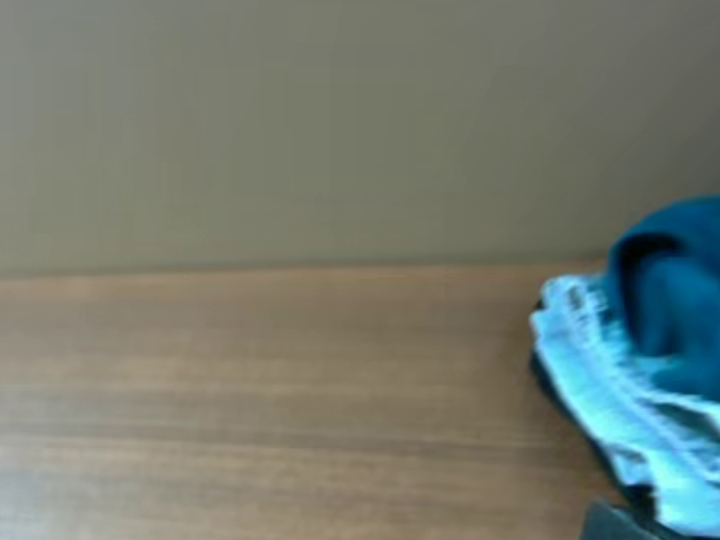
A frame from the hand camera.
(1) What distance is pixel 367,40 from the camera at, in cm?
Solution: 51 centimetres
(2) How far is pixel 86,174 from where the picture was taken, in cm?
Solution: 60 centimetres
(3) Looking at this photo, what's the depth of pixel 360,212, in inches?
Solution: 23 inches
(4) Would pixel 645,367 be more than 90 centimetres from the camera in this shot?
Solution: Nope
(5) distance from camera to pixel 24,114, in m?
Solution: 0.57 metres
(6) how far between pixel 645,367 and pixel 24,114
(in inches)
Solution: 21 inches
